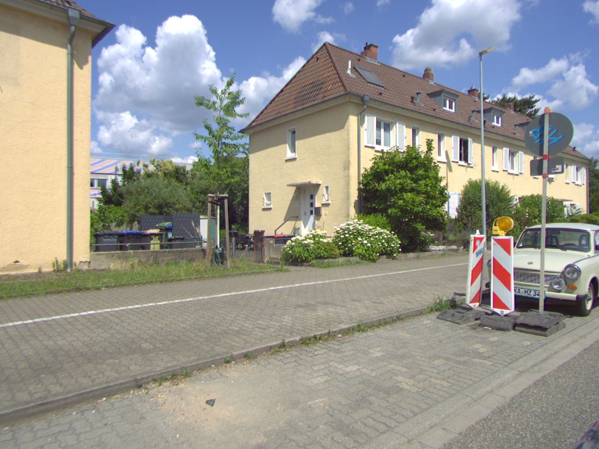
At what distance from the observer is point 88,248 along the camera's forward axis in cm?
1025

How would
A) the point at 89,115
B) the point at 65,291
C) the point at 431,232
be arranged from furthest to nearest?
the point at 431,232
the point at 89,115
the point at 65,291

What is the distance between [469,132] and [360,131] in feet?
28.6

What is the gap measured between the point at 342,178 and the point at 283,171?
412 centimetres

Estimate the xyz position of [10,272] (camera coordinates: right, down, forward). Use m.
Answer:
(-6.55, 1.05, 9.06)

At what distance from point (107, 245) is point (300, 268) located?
5278 mm

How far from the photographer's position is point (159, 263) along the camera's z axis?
1150 cm

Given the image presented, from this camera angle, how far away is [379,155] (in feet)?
53.7

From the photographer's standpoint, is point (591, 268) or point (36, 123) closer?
point (591, 268)

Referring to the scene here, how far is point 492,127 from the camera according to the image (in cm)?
2459

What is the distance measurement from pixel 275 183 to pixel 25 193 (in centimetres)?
1281

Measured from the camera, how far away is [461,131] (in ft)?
72.6

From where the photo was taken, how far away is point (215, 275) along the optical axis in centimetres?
948

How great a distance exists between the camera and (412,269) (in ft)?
37.0

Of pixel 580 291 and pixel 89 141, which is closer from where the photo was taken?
pixel 580 291

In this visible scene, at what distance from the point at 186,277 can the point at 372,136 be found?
1136cm

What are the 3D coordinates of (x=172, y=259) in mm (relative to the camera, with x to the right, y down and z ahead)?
(-3665, 971, 11759)

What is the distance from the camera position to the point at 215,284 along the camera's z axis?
8.43 metres

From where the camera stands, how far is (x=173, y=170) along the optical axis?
36736 millimetres

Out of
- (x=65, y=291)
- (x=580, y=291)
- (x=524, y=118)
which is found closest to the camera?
(x=580, y=291)

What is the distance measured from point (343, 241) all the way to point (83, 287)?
8625 mm

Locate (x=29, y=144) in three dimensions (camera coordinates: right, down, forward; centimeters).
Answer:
(-633, -182, 932)

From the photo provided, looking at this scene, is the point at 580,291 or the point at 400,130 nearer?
the point at 580,291
